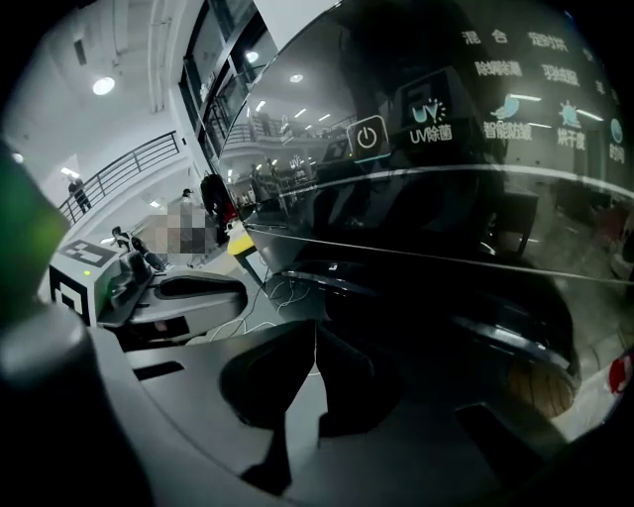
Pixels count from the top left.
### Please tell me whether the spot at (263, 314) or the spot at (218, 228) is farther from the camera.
The spot at (218, 228)

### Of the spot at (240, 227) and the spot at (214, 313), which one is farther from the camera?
The spot at (240, 227)

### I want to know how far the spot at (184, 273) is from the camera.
14.2 cm

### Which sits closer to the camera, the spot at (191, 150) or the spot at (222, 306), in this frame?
The spot at (222, 306)

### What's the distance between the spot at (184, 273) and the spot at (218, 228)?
388.9 cm

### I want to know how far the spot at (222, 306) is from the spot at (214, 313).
0.9 cm

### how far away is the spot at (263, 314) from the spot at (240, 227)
72.3 cm

